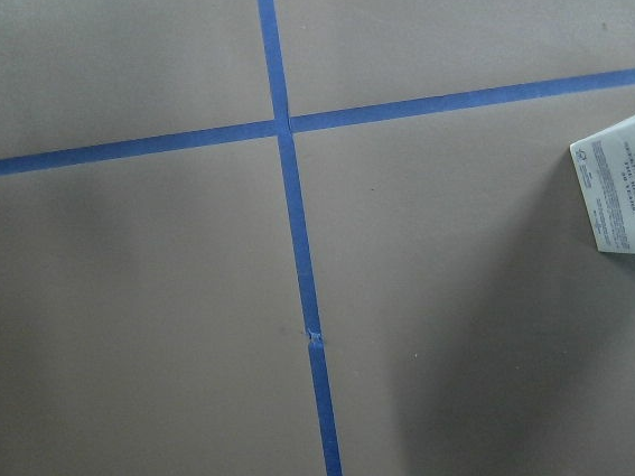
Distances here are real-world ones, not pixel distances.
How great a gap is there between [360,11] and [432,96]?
6.8 cm

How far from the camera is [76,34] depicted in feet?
1.06

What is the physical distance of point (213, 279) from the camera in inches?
12.83

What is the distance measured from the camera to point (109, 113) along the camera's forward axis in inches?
12.76

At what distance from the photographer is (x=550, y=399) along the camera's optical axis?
1.065 ft

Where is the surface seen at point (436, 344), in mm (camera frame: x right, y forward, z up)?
(75, 325, -67)

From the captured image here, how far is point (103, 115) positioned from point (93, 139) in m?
0.02

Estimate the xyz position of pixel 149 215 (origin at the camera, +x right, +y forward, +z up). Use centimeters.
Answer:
(-10.4, 32.5, 1.4)

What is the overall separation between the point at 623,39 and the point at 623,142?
9.4cm

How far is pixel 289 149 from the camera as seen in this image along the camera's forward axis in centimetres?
32.3

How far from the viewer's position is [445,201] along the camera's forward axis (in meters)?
0.32

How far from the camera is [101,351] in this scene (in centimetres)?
32.8

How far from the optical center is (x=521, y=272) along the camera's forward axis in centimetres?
32.3

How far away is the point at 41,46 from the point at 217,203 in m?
0.14

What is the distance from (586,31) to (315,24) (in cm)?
16.6

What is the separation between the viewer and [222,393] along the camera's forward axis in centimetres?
32.8

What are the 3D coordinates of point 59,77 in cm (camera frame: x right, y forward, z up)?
(-15.8, 32.4, 9.8)

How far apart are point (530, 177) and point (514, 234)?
0.04 metres
